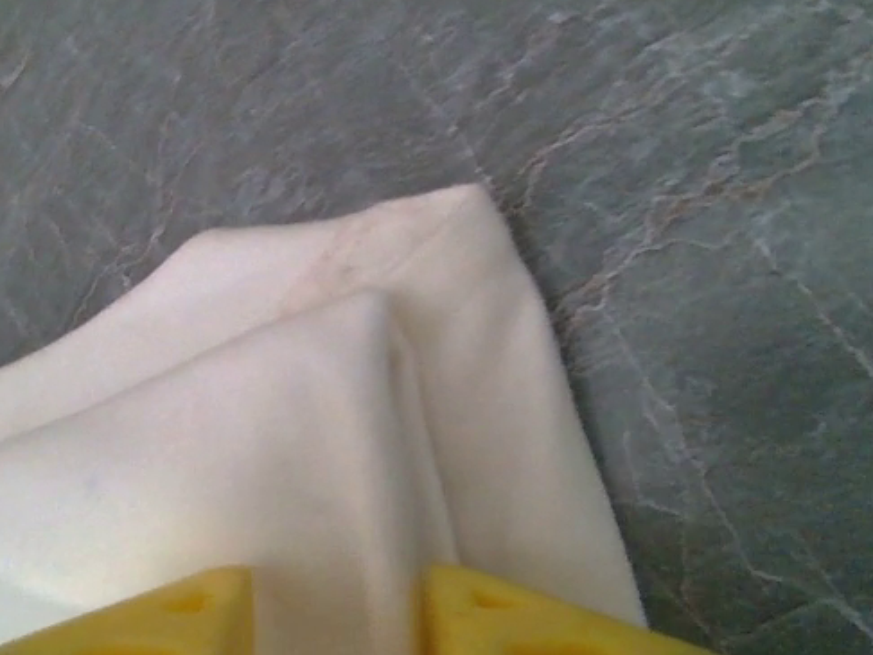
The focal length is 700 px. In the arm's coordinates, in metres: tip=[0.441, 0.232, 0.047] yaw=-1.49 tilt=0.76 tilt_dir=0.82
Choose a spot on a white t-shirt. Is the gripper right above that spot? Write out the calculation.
White t-shirt: pixel (297, 449)
Spot straight below the gripper: (340, 597)
Gap right in the picture ≈ -0.006 m
Gap up in the picture ≈ 0.020 m
Picture right, in the arm's axes = (cos(yaw), sin(yaw)) = (cos(-1.49), sin(-1.49)) = (0.081, -0.997)
Picture up, in the arm's axes = (-sin(yaw), cos(yaw)) = (0.997, 0.081)
Move = gap right × picture right + gap up × picture up = -0.006 × (0.081, -0.997) + 0.020 × (0.997, 0.081) = (0.019, 0.008) m
New position = tip + move = (0.441, 0.232) + (0.019, 0.008) = (0.460, 0.240) m
Distance to move = √(0.019² + 0.008²) = 0.021 m
Lined up (within 0.02 m)? 0.021 ≥ 0.02, so no
